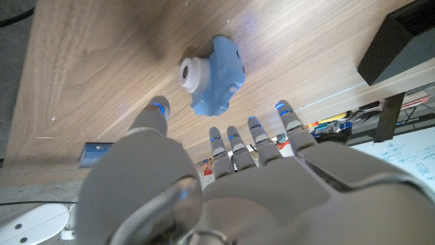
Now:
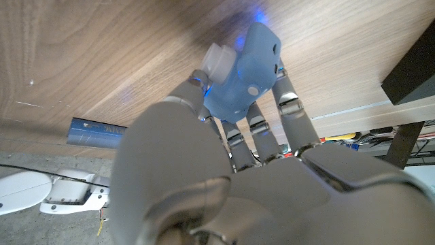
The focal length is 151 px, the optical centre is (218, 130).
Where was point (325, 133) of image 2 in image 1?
[317, 118]
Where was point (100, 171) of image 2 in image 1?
hidden
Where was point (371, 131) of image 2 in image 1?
[360, 107]
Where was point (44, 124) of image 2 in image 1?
[58, 154]
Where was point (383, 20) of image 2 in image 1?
[345, 24]
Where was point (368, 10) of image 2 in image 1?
[332, 19]
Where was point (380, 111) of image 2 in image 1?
[362, 90]
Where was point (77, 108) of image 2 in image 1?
[91, 134]
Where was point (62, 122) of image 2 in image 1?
[76, 148]
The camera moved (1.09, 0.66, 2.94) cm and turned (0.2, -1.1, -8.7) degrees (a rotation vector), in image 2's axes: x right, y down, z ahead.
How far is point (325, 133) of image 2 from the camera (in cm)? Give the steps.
Match in image 1: (317, 118)
Lens distortion: small
Without the rotation = (317, 118) rotated by (-0.2, 1.1, 8.7) degrees = (322, 134)
Shift in x = 322 − 325 = -3 px, too small to triangulate
Depth by eye ≈ 52.8 cm
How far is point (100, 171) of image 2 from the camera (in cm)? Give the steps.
Match in image 1: hidden, so can't triangulate
Depth by eye ≈ 76.7 cm
